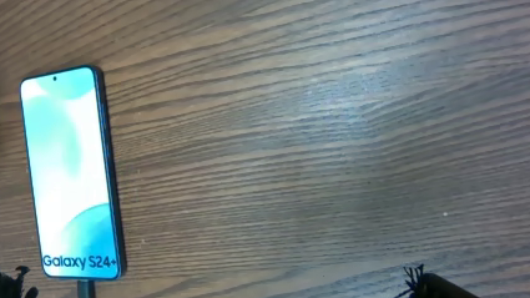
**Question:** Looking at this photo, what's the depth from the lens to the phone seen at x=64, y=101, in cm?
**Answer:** Approx. 29.8 cm

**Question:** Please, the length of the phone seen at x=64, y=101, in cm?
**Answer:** Approx. 15.5 cm

